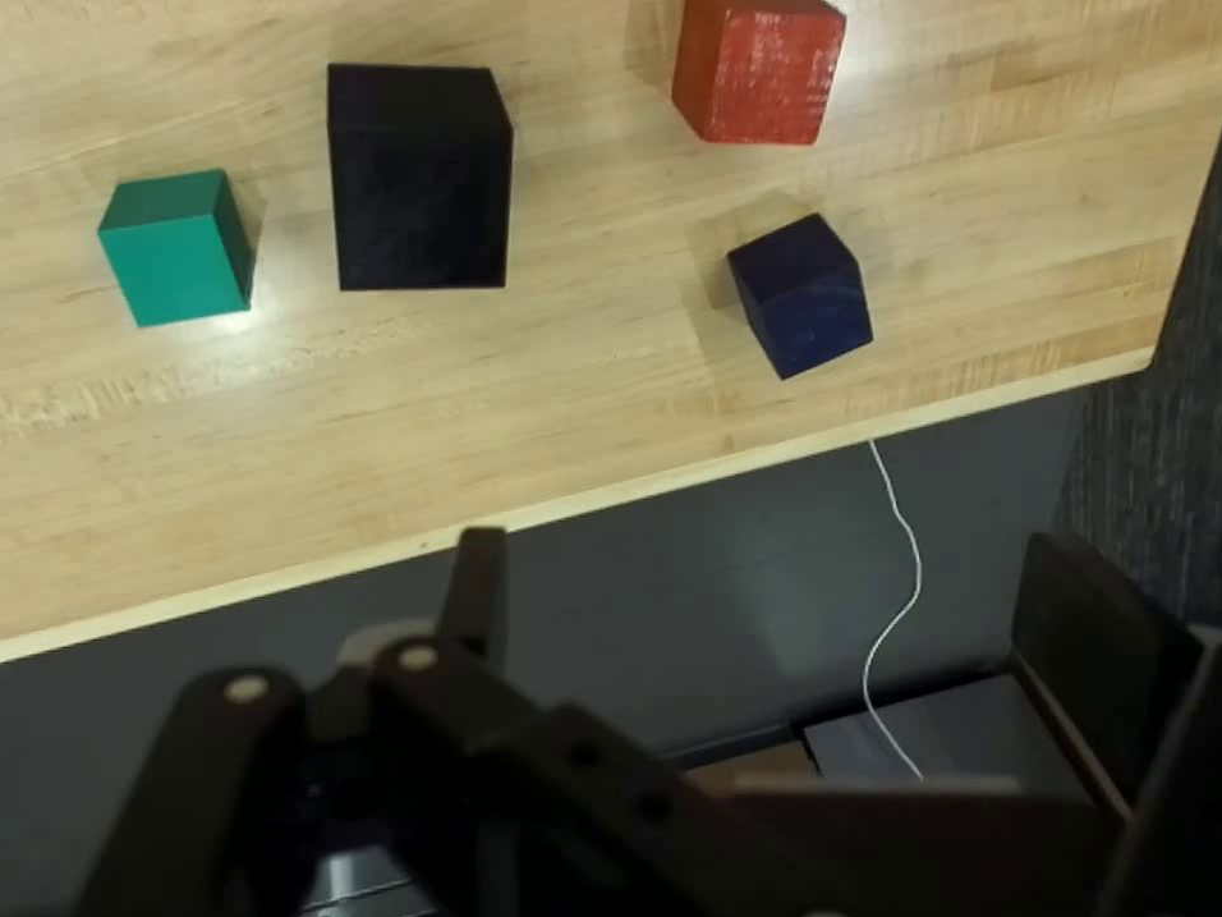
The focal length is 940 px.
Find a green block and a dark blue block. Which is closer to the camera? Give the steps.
Green block: at (177, 251), depth ≈ 36.8 cm
Dark blue block: at (803, 296), depth ≈ 43.8 cm
Depths: 36.8 < 43.8
Closer: green block
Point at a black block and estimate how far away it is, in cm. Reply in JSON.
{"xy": [422, 179], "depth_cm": 34.1}
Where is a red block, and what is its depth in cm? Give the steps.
Location: (759, 70)
Endpoints: (674, 72), (834, 72)
Size in pixels = 834 - 674 = 160 px
True size ≈ 6.6 cm
Depth = focal length × true size / size in pixels = 940 × 6.6 / 160 = 38.8 cm
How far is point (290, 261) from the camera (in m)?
0.428
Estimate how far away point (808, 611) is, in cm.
234.3
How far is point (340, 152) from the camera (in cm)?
33.0
